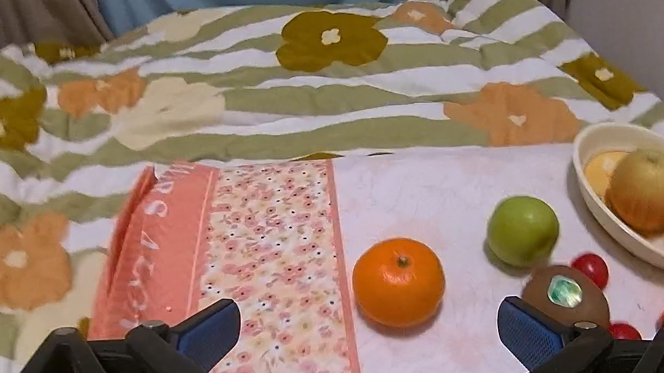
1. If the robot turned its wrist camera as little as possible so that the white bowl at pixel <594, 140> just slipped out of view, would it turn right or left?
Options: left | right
left
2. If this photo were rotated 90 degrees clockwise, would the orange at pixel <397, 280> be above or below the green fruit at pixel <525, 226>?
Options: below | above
above
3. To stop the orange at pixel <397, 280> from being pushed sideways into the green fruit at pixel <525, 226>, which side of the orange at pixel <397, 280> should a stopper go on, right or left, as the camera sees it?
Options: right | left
right
